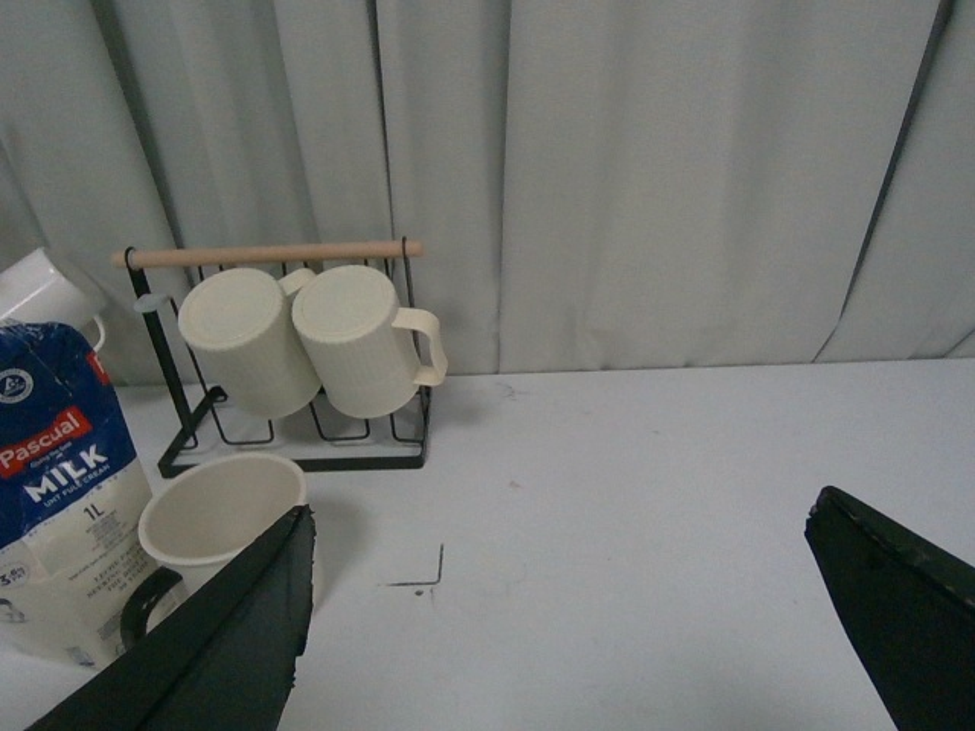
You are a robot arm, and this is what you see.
[request] Is the cup at pixel 218,520 on the left or right of the gripper as seen in the photo?
[reply] left
[request] Using the camera on the wrist, should the hand be nudged up or down to point right at the cup at pixel 218,520?
[reply] down
[request] Advance the TCP 100 mm along its approach direction: would it remain short of the cup at pixel 218,520? True or false?
[reply] true
